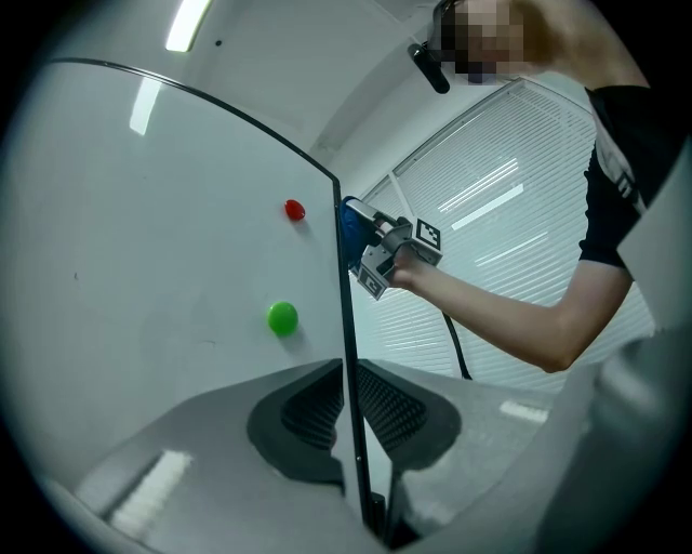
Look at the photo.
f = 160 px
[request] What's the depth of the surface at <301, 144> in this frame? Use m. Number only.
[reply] 1.36
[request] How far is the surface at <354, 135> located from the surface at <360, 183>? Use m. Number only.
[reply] 0.69
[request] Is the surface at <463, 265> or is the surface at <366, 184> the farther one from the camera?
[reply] surface at <366, 184>
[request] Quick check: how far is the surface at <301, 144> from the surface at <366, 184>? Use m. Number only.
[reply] 0.95
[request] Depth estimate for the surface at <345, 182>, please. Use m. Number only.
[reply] 1.29
